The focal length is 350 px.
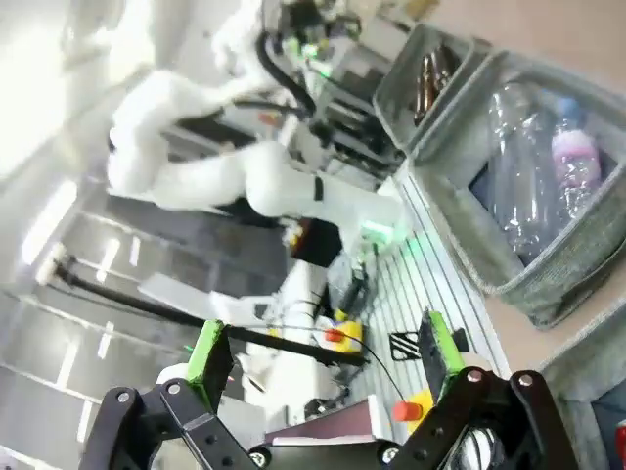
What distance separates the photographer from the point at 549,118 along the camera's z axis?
37.1 centimetres

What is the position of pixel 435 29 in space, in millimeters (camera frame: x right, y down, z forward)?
(243, -423, 595)

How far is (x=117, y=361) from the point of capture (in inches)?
103.72

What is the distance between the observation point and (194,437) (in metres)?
0.08

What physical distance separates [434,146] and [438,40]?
0.32 m

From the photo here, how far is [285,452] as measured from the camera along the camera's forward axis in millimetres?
83

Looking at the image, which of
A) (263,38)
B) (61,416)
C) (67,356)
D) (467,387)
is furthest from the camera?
(67,356)

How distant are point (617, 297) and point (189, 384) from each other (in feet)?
1.18

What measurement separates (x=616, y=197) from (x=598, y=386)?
0.548ft

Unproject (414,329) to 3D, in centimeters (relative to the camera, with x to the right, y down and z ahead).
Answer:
(21.6, 18.5, 73.2)

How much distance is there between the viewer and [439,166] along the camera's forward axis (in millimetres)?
499

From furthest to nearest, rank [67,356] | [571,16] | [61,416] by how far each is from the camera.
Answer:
[67,356] > [61,416] > [571,16]

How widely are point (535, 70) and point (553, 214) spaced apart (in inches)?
7.05

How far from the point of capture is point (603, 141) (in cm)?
28.7

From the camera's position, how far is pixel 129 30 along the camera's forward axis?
2630 millimetres

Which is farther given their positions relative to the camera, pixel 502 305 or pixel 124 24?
pixel 124 24

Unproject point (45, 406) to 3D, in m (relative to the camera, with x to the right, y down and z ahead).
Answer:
(-2.217, 1.353, 2.132)

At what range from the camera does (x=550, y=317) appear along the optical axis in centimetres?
30.6

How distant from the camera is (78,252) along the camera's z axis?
9.085ft

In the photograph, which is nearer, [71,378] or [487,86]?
[487,86]

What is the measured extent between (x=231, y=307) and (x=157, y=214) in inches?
99.87

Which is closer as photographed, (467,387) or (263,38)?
(467,387)

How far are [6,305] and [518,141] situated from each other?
3.64 m
